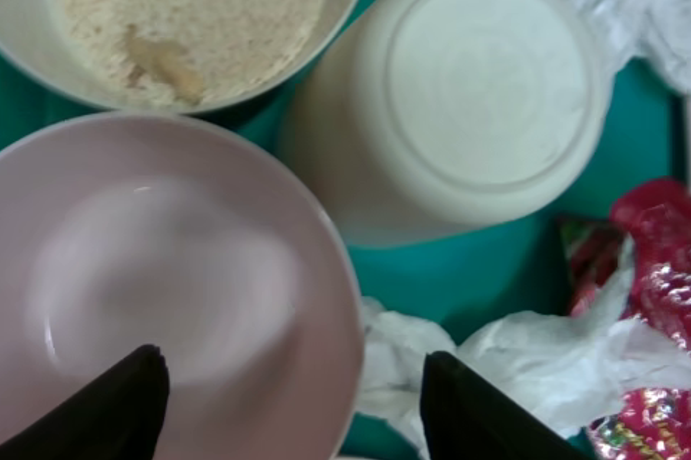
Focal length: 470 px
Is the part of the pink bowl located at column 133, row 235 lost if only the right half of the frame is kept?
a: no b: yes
b

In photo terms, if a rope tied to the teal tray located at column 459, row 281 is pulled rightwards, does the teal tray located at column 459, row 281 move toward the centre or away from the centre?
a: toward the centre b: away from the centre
b

